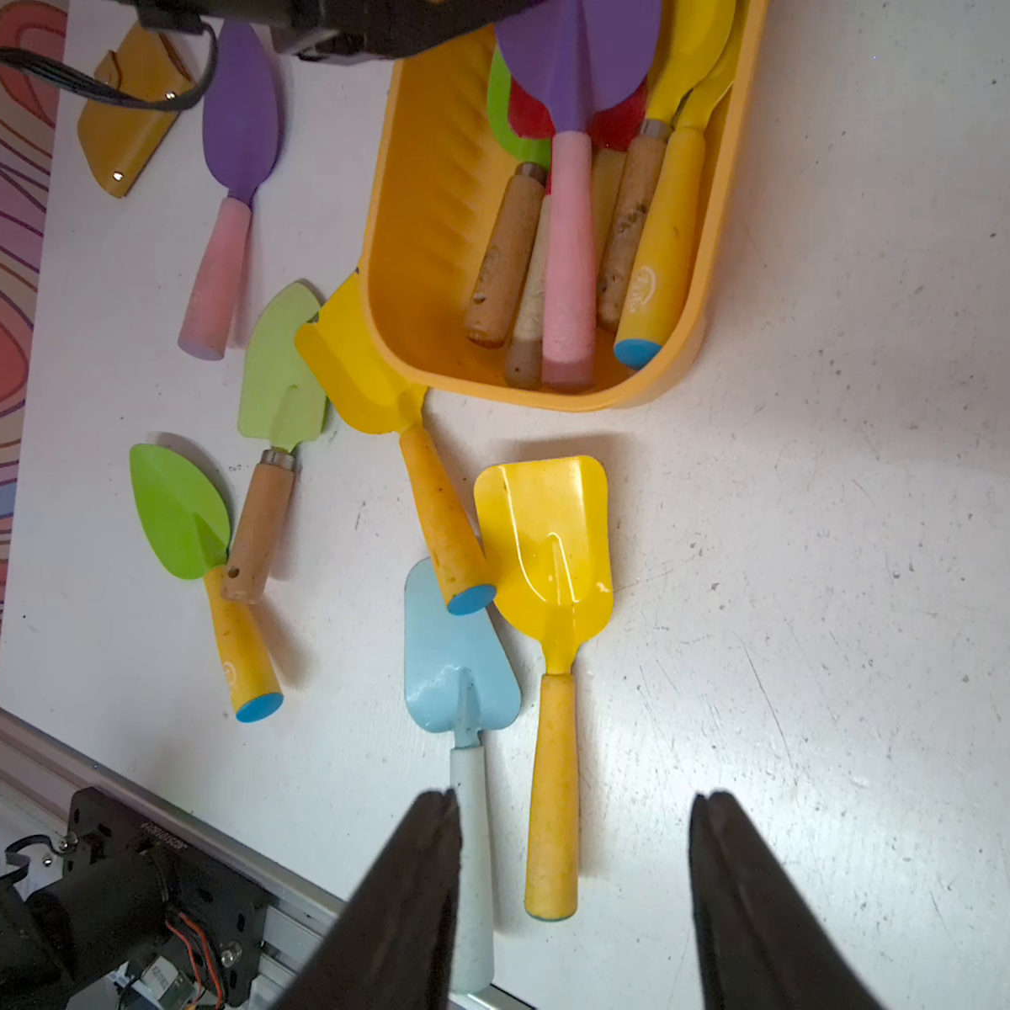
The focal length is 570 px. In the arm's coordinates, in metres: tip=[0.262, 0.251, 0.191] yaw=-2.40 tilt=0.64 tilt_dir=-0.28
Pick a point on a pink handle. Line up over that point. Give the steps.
Pink handle: at (216, 289)
Spot straight below the gripper: (732, 649)
Gap right in the picture ~ -0.314 m
Gap up in the picture ~ 0.197 m
Picture right, in the arm's axes = (cos(yaw), sin(yaw)) = (cos(-2.40), sin(-2.40)) = (-0.737, -0.675)
Picture up, in the arm's axes = (-sin(yaw), cos(yaw)) = (0.675, -0.737)
Move = gap right * picture right + gap up * picture up = -0.314 * (-0.737, -0.675) + 0.197 * (0.675, -0.737) = (0.364, 0.067) m
New position = tip + move = (0.262, 0.251) + (0.364, 0.067) = (0.626, 0.318) m
Distance to move = sqrt(0.364**2 + 0.067**2) = 0.370 m
Lined up before moving (within 0.02 m)? 0.370 >= 0.02, so no
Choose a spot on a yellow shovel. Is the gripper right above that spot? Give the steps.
Yellow shovel: at (374, 397)
Spot straight below the gripper: (732, 649)
Gap right in the picture ~ -0.207 m
Gap up in the picture ~ 0.127 m
Picture right, in the arm's axes = (cos(yaw), sin(yaw)) = (cos(-2.40), sin(-2.40)) = (-0.737, -0.675)
Picture up, in the arm's axes = (-sin(yaw), cos(yaw)) = (0.675, -0.737)
Move = gap right * picture right + gap up * picture up = -0.207 * (-0.737, -0.675) + 0.127 * (0.675, -0.737) = (0.238, 0.046) m
New position = tip + move = (0.262, 0.251) + (0.238, 0.046) = (0.500, 0.297) m
Distance to move = sqrt(0.238**2 + 0.046**2) = 0.242 m
Lined up (within 0.02 m)? 0.242 >= 0.02, so no
